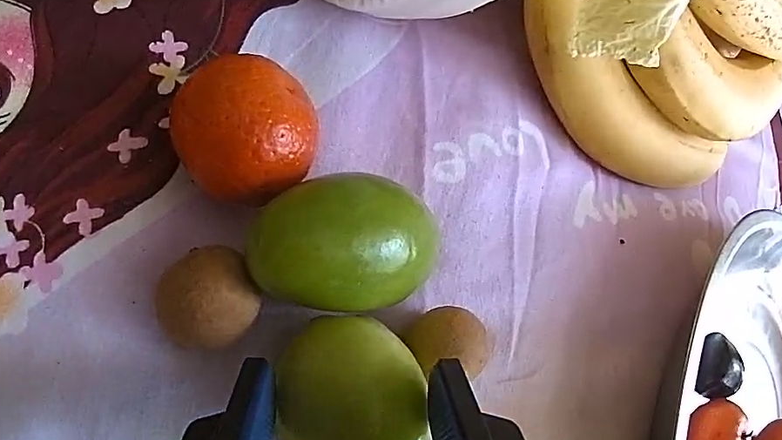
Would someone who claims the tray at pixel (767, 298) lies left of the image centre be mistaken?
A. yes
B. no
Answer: A
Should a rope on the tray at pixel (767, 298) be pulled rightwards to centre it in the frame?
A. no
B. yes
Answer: A
